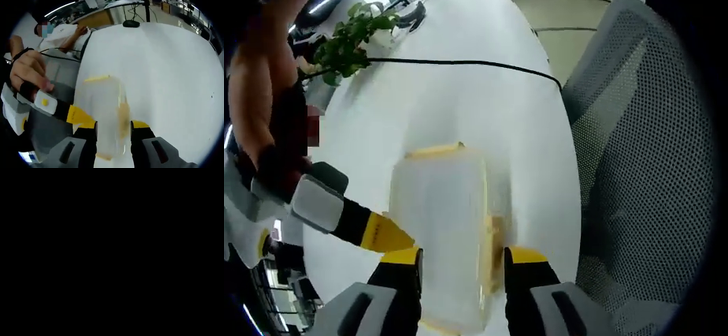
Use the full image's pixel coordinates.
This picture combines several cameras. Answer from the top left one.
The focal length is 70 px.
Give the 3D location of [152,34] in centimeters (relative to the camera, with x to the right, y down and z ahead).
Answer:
(19.1, -25.3, 25.5)

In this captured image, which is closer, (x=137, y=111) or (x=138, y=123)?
(x=138, y=123)

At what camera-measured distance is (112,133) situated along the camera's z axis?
6.99 inches

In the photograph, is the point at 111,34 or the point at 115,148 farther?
the point at 111,34

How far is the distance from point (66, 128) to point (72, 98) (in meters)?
0.129

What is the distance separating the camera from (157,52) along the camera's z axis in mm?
217

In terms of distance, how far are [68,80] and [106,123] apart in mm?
224

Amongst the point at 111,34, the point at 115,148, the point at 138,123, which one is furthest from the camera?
the point at 111,34

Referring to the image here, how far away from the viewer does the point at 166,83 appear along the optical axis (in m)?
0.178

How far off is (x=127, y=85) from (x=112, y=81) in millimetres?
50

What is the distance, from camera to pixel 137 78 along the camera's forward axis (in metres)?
0.209

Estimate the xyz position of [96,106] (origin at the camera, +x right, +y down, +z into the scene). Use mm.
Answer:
(-52, 63, 217)

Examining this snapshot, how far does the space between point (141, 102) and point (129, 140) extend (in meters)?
0.111

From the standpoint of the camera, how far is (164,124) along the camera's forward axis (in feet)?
0.471

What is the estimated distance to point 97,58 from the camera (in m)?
0.284

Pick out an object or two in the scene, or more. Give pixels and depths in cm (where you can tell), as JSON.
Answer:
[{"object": "black mouse", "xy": [131, 23], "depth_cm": 28.9}, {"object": "person", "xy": [63, 33]}, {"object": "container", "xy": [101, 108], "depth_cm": 21.0}]

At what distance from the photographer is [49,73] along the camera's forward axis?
198 mm

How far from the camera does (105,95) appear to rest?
220mm
